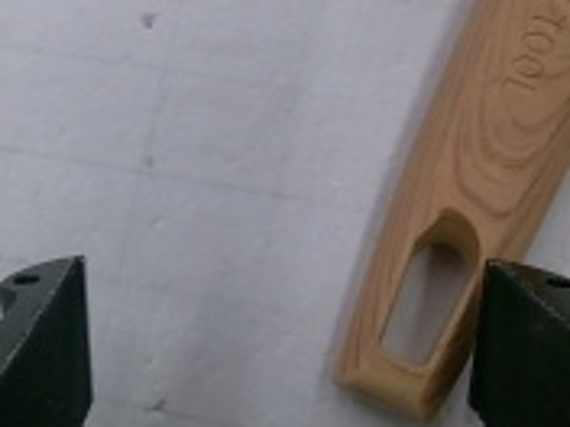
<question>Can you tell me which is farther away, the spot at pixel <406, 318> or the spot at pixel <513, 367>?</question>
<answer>the spot at pixel <406, 318></answer>
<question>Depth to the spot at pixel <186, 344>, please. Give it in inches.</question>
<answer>4.4 inches</answer>
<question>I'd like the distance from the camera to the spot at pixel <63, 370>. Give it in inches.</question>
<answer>3.3 inches</answer>
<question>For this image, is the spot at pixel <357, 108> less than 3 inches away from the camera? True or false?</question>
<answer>false</answer>
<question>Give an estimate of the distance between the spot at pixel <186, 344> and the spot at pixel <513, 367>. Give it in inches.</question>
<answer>2.0 inches</answer>
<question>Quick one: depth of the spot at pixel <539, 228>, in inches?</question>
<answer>4.5 inches</answer>
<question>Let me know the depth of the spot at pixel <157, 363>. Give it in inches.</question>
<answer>4.4 inches</answer>
